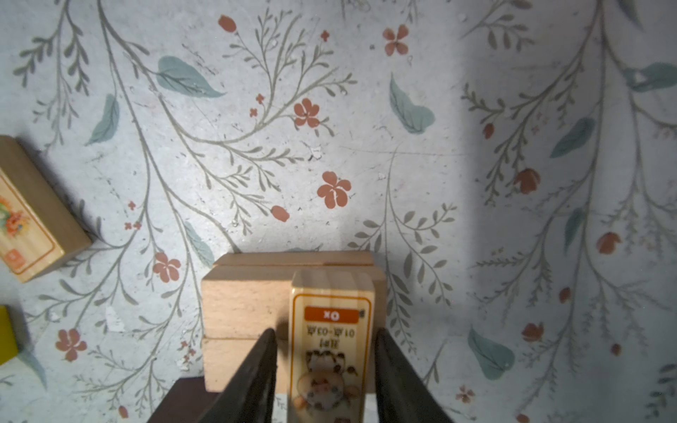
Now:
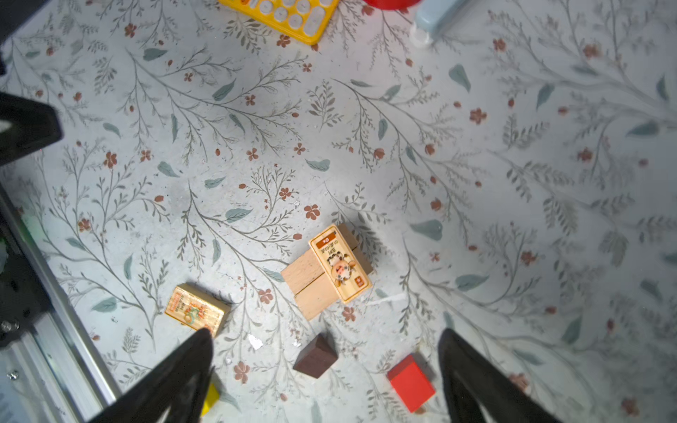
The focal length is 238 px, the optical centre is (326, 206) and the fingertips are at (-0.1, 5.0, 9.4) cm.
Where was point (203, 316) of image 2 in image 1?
[16, 234]
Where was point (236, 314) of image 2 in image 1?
[97, 260]
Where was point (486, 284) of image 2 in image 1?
out of view
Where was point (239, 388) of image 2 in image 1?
[57, 362]
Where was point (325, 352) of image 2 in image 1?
out of view
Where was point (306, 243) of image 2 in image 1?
[286, 238]
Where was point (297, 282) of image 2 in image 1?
[225, 321]
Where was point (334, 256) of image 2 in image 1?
[326, 356]
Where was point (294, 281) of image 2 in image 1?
[221, 316]
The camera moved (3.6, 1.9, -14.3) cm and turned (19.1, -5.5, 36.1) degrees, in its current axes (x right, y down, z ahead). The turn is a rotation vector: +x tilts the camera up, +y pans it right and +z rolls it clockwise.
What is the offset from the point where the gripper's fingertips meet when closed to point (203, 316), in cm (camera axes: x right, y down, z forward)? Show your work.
Match in image 1: (16, 234)
Lens distortion: small
Corrected for the turn = (16, 234) rotated by (-19.1, 5.5, -36.1) degrees = (113, 511)
Parallax in y = 511 - 316 = 195 px
Pixels from centre = 511 - 206 = 305 px
Depth = (focal length · move down - pixels from centre · move ahead) / parallax = (238 · 1.9 - 305 · (-14.3)) / 195 = (452.2 - (-4361.5)) / 195 = 4813.7 / 195 = 24.7 cm
Right of the camera ≈ -12.7 cm
Down from the camera ≈ 10.7 cm
From the fingertips = (right, down, depth) - fingertips = (-12.7, 10.7, 24.7) - (-0.1, 5.0, 9.4) = (-12.6, 5.7, 15.3) cm
If I closed now, would that point be between the fingertips? no
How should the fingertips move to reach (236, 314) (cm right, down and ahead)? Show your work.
Match in image 1: (97, 260)
Lens distortion: small
Corrected for the turn = (97, 260) rotated by (-19.1, 5.5, -36.1) degrees = (198, 490)
Parallax in y = 490 - 314 = 176 px
Pixels from centre = 490 - 206 = 284 px
Depth = (focal length · move down - pixels from centre · move ahead) / parallax = (238 · 1.9 - 284 · (-14.3)) / 176 = (452.2 - (-4061.2)) / 176 = 4513.4 / 176 = 25.6 cm
Right of the camera ≈ -9.7 cm
Down from the camera ≈ 10.9 cm
From the fingertips = (right, down, depth) - fingertips = (-9.7, 10.9, 25.6) - (-0.1, 5.0, 9.4) = (-9.6, 5.9, 16.2) cm
If I closed now, would that point be between the fingertips? no
